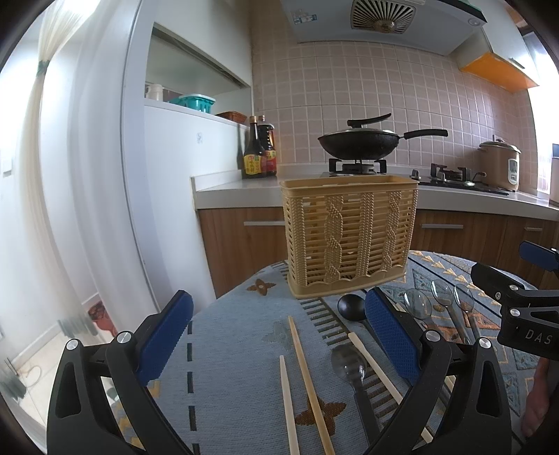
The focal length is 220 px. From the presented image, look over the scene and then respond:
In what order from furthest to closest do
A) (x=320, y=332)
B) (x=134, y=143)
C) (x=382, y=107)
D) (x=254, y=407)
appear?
1. (x=382, y=107)
2. (x=134, y=143)
3. (x=320, y=332)
4. (x=254, y=407)

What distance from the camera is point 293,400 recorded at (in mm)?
138

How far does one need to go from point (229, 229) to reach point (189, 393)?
47.9 centimetres

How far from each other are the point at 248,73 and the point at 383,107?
27.92 inches

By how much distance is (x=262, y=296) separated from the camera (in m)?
0.284

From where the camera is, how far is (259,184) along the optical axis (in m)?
0.595

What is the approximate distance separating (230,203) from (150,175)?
0.224m

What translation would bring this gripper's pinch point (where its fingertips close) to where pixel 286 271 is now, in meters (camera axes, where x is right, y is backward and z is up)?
(0.011, -0.205, -0.027)

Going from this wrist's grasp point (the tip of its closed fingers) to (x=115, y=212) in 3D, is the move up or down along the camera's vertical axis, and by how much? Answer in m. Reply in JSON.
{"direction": "up", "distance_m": 0.073}

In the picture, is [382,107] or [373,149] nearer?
[373,149]

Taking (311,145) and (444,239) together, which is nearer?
(444,239)

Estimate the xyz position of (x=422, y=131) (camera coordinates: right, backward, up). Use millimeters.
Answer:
(492, -558, 347)

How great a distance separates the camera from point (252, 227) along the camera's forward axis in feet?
1.879

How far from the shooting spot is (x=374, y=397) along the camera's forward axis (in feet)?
0.416

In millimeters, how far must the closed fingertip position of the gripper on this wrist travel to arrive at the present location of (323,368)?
107

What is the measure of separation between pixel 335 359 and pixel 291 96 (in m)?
1.113

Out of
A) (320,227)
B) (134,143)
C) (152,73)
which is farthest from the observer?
(152,73)

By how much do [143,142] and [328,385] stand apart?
0.505m

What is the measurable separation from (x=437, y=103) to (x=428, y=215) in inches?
33.13

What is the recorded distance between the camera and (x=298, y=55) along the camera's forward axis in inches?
33.29

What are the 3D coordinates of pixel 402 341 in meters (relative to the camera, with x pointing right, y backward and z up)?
(0.048, -0.066, -0.042)

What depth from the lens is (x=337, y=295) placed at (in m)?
0.269

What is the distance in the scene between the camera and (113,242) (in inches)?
13.41

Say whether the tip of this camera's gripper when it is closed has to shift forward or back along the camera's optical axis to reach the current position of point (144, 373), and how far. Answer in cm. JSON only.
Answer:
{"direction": "back", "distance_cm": 7.7}

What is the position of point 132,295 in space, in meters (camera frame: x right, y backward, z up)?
(-0.334, -0.390, -0.143)

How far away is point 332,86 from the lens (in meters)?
0.876

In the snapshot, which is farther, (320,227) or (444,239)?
(444,239)
